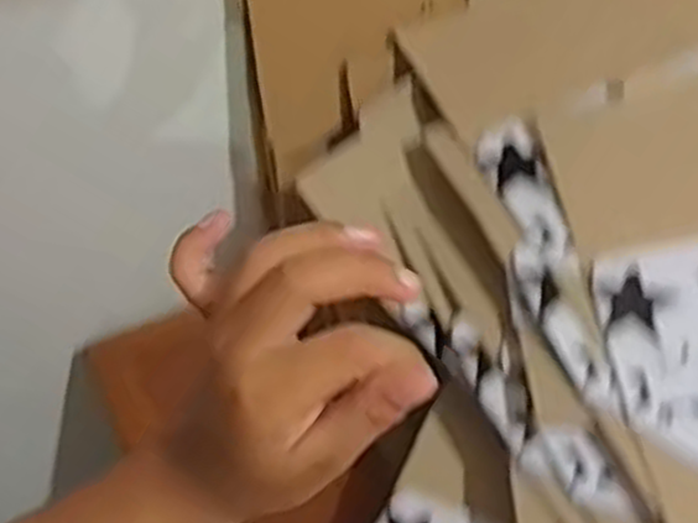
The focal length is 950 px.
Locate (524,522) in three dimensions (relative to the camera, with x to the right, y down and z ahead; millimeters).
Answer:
(118, 177, 641)

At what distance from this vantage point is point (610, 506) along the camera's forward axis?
2.039ft

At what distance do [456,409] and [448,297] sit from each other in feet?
0.280

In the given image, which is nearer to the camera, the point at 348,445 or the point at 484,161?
the point at 348,445

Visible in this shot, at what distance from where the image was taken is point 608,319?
653 millimetres

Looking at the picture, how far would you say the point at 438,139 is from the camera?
0.746m

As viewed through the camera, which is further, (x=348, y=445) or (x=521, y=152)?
(x=521, y=152)

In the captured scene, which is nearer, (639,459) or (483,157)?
(639,459)

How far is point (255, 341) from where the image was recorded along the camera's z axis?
319mm

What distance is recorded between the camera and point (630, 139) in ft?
2.549

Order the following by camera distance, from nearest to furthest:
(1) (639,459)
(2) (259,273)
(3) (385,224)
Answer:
1. (2) (259,273)
2. (1) (639,459)
3. (3) (385,224)

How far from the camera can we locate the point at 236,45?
0.772 m

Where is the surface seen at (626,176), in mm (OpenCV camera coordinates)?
(220, -66, 786)

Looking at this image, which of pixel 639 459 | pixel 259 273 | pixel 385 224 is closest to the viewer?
pixel 259 273

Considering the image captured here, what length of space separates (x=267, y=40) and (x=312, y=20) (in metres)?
0.039

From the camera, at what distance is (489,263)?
706 millimetres

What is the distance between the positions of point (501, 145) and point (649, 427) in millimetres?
236

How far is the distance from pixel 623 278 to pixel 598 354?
5.7 cm

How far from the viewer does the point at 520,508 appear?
2.116 ft

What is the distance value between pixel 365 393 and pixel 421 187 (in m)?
0.450

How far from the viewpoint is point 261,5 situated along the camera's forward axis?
755 mm

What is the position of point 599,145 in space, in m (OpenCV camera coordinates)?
(0.196, -0.090, 0.779)

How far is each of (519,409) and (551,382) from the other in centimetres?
2.9
